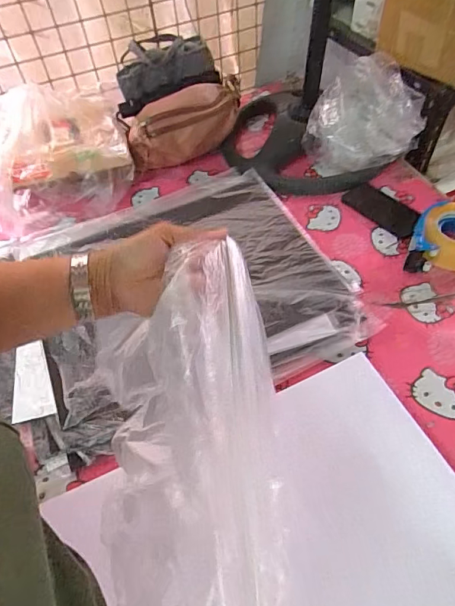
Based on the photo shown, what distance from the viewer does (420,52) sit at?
2.655ft

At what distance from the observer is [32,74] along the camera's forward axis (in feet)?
3.161

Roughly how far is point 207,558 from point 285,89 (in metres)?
1.147

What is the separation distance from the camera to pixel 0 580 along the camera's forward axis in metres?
0.206

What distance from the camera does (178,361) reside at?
319mm

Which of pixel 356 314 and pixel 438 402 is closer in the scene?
pixel 438 402

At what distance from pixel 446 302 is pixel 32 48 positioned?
0.994m

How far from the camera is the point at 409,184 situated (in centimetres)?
90.3

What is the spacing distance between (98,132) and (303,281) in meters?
0.600

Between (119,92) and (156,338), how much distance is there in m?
0.890

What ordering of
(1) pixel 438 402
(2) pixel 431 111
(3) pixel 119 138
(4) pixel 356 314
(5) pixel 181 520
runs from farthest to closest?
1. (3) pixel 119 138
2. (2) pixel 431 111
3. (4) pixel 356 314
4. (1) pixel 438 402
5. (5) pixel 181 520

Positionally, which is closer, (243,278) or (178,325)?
(178,325)

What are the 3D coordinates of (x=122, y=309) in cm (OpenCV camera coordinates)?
(-9.6, 0.6, 39.7)

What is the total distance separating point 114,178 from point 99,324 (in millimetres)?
370

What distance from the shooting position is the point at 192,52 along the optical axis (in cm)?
102.6

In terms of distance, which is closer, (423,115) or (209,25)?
(423,115)

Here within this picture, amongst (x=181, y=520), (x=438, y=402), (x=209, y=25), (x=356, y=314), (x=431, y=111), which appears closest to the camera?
(x=181, y=520)

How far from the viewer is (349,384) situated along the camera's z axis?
60.6 centimetres

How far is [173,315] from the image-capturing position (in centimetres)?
32.5

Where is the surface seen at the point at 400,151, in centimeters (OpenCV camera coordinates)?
(35.7, -31.4, 87.4)

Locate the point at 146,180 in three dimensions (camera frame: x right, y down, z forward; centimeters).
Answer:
(-18.7, -28.2, 97.7)

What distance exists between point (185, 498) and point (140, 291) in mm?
177

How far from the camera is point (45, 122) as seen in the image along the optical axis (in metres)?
0.906
